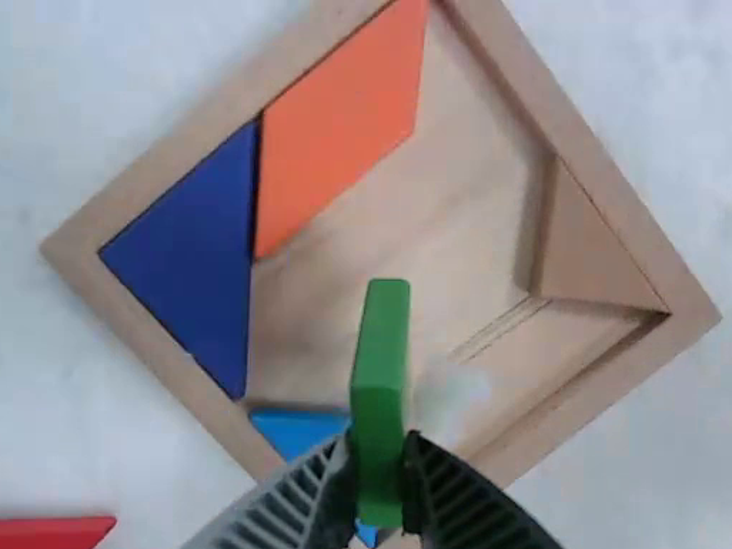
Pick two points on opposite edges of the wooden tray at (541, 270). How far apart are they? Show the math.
Real span ~ 12.4 cm
Edge pixels: (192, 413), (578, 114)
Span in the image = sqrt((578 - 192)**2 + (413 - 114)**2) = 488 px
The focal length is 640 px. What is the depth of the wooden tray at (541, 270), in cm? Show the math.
Distance from the camera = focal length * real span / span in the image = 640 * 12.4 / 488 = 16.3 cm
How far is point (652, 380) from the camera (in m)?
0.178
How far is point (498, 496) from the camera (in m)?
0.104
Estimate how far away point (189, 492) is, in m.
0.176
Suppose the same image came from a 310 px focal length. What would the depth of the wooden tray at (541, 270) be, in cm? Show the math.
Distance from the camera = focal length * real span / span in the image = 310 * 12.4 / 488 = 7.9 cm
